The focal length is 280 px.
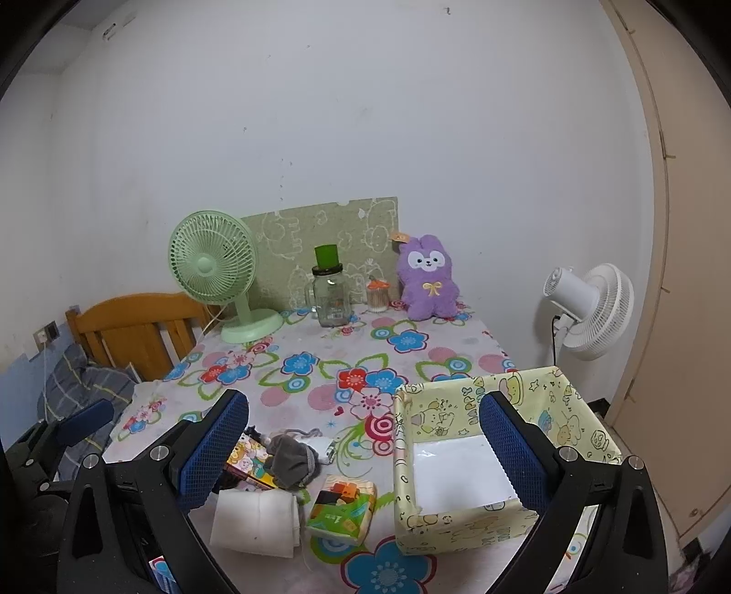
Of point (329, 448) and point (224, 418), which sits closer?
point (224, 418)

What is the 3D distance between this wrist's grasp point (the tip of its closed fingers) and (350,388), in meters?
0.335

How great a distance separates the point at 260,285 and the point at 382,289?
14.23 inches

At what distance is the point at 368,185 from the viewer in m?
0.677

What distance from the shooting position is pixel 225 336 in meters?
0.664

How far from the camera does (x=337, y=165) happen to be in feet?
2.153

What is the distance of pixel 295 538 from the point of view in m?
0.199

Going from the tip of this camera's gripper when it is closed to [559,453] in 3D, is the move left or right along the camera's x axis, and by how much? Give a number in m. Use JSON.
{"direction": "right", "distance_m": 0.059}

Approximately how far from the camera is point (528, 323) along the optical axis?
82.0 centimetres

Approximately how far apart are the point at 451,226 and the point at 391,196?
180 millimetres

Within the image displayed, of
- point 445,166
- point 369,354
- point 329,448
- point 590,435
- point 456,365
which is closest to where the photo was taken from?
point 590,435

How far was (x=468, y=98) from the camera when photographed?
22.21 inches

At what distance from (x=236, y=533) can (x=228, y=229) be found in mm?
524

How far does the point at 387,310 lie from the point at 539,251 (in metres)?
0.510

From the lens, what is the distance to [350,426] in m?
0.371

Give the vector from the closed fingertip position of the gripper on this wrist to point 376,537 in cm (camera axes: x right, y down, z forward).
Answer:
(1.2, 18.5, 8.5)

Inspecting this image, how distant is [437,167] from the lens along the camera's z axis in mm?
652

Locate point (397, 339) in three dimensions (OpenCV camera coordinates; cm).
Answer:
(7.2, 5.4, 58.6)

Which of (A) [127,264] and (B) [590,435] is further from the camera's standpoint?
(A) [127,264]

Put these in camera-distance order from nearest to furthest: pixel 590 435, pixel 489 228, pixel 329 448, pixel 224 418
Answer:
pixel 224 418 < pixel 590 435 < pixel 329 448 < pixel 489 228

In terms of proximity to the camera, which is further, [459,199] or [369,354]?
[459,199]

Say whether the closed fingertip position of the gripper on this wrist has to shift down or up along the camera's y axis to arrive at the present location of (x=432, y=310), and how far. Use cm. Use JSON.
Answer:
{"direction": "up", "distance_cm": 4.3}

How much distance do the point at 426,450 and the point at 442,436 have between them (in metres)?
0.025

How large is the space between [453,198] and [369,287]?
0.334 metres

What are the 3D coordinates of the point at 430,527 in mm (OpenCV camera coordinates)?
(44, 141, 142)

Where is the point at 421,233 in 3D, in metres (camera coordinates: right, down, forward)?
(0.155, -0.215, 0.724)

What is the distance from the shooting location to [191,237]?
1.640 feet
